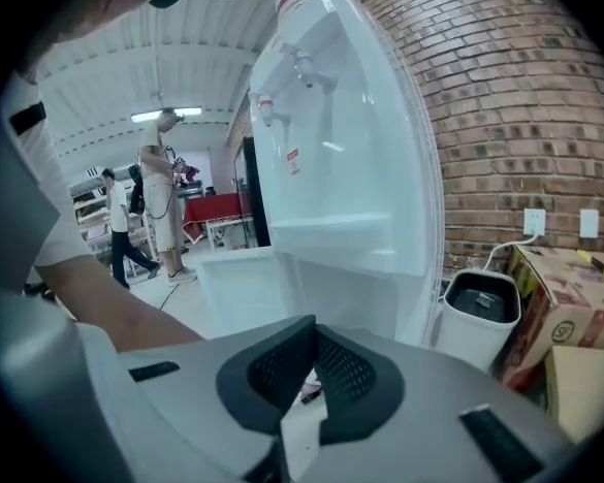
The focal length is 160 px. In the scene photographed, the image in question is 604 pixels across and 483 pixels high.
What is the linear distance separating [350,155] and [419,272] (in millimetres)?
148

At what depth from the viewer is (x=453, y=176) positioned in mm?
391

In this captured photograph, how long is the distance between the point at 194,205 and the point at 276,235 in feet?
3.858

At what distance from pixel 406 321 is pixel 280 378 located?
0.639 ft

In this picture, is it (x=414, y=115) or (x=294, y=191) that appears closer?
(x=414, y=115)

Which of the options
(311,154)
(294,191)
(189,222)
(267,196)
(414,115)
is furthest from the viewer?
(189,222)

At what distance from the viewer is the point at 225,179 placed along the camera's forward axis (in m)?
3.627

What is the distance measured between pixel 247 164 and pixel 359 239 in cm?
101.2

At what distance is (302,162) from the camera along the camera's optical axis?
0.238 m

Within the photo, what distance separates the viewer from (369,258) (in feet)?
0.484

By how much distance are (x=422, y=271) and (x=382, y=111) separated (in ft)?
0.493

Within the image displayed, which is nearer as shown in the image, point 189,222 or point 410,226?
point 410,226

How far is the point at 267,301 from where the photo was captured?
1.351ft

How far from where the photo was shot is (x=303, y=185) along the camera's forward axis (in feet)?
0.812

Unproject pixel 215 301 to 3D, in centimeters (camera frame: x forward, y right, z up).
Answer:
(44.1, -27.5, -18.8)

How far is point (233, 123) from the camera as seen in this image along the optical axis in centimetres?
241.1

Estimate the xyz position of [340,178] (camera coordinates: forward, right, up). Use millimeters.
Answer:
(186, 48, 82)

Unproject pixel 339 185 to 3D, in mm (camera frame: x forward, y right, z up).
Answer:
(190, 47, 73)

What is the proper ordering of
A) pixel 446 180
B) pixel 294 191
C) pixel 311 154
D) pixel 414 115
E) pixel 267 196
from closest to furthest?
pixel 414 115
pixel 311 154
pixel 294 191
pixel 267 196
pixel 446 180

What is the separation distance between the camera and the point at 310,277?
1.068ft

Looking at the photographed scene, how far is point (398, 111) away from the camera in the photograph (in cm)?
9.6

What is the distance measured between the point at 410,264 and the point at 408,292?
0.251 ft

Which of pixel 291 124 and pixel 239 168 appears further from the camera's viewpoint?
pixel 239 168
